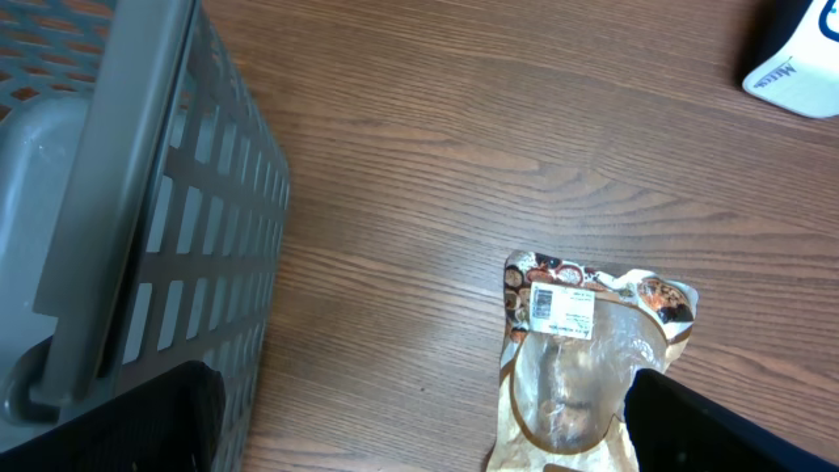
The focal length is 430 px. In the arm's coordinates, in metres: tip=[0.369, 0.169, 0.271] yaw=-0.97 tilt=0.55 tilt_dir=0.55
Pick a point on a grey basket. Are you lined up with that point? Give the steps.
Grey basket: pixel (144, 168)
Going straight down, the gripper lands at: (409, 307)
Error right in the image: about -0.068 m
Error up in the image: about 0.051 m
Image right, in the arm's axes = (cos(yaw), sin(yaw)) = (cos(-0.97), sin(-0.97)) = (0.565, -0.825)
Image up, in the arm's axes = (-sin(yaw), cos(yaw)) = (0.825, 0.565)
Move = error right * image right + error up * image up = -0.068 * (0.565, -0.825) + 0.051 * (0.825, 0.565) = (0.004, 0.085) m
Goal = tip + move = (0.369, 0.169) + (0.004, 0.085) = (0.373, 0.254) m
Distance to move = sqrt(0.004^2 + 0.085^2) = 0.085 m
Lined up (within 0.02 m)? 0.085 >= 0.02, so no
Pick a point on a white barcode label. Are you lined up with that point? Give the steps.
White barcode label: pixel (560, 303)
Going straight down, the gripper lands at: (409, 307)
Error right in the image: about 0.119 m
Error up in the image: about 0.006 m
Image right, in the arm's axes = (cos(yaw), sin(yaw)) = (cos(-0.97), sin(-0.97)) = (0.565, -0.825)
Image up, in the arm's axes = (-sin(yaw), cos(yaw)) = (0.825, 0.565)
Move = error right * image right + error up * image up = 0.119 * (0.565, -0.825) + 0.006 * (0.825, 0.565) = (0.072, -0.095) m
Goal = tip + move = (0.369, 0.169) + (0.072, -0.095) = (0.441, 0.074) m
Distance to move = sqrt(0.072^2 + (-0.095)^2) = 0.119 m
Lined up (within 0.02 m)? 0.119 >= 0.02, so no
